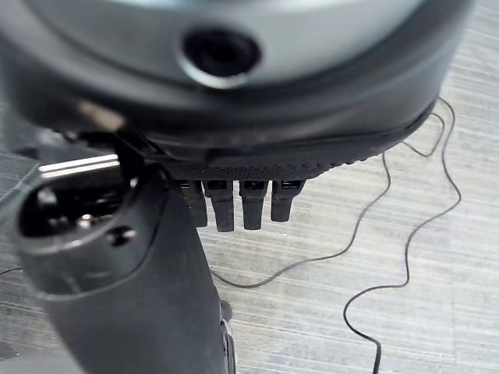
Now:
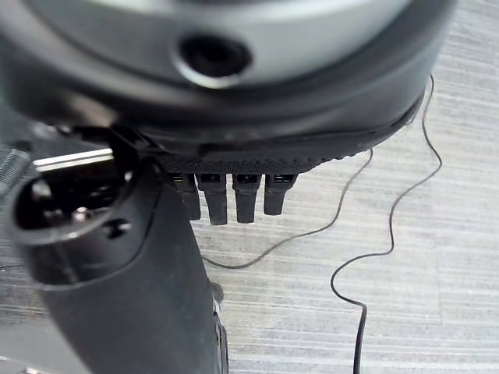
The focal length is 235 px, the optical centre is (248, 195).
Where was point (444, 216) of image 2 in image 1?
[462, 251]
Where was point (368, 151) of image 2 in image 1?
[386, 180]
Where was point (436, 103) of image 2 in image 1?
[456, 137]
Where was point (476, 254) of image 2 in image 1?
[494, 293]
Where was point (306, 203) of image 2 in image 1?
[320, 227]
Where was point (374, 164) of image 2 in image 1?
[391, 193]
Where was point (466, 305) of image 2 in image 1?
[481, 345]
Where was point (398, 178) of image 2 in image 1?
[415, 208]
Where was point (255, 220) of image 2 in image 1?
[269, 240]
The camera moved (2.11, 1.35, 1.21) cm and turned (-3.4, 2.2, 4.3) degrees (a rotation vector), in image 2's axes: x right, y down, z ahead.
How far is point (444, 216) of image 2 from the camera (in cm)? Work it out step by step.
In image 1: (462, 251)
Lens distortion: small
With the camera's turn undone = (462, 251) rotated by (3.4, -2.2, -4.3) degrees = (447, 220)
Shift in y = 220 - 216 = 4 px, too small to triangulate
Estimated depth: about 66.9 cm
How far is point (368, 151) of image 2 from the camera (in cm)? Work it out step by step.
In image 1: (386, 180)
Lens distortion: small
With the camera's turn undone = (386, 180) rotated by (3.4, -2.2, -4.3) degrees = (373, 157)
Shift in y = 157 - 151 = 6 px, too small to triangulate
Estimated depth: about 70.9 cm
